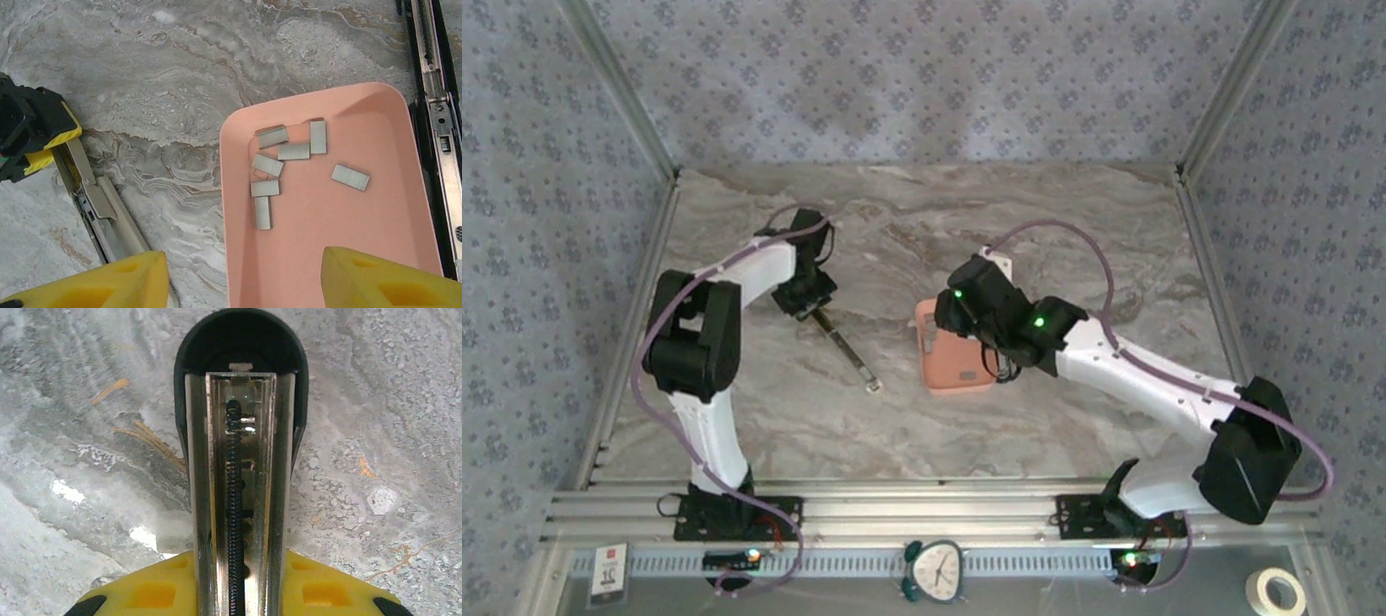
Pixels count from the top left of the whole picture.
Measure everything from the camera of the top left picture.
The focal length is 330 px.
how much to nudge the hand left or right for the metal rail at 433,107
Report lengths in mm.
126 mm right.

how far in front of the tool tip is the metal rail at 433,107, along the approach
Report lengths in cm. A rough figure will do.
13 cm along the approach axis.

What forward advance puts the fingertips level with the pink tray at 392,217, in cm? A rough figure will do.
Around 12 cm forward.

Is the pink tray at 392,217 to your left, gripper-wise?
No.

